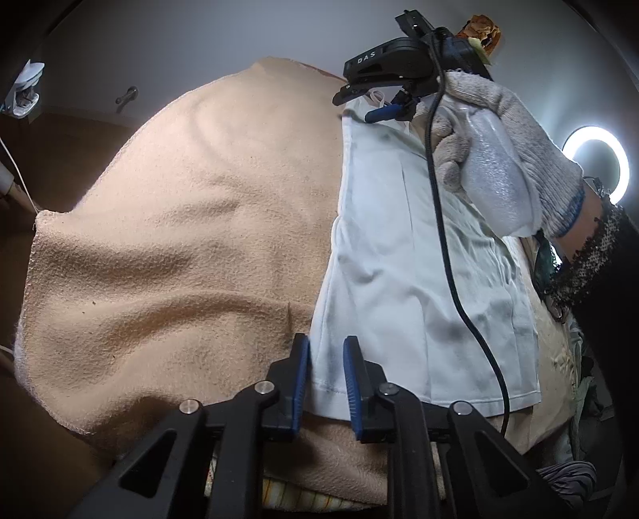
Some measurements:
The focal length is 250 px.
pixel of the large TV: Not in frame
farthest of the point at (x=510, y=387) and the point at (x=365, y=128): point at (x=365, y=128)
tan blanket position in the image: (x=179, y=248)
the point at (x=252, y=411) observed depth (mm): 62
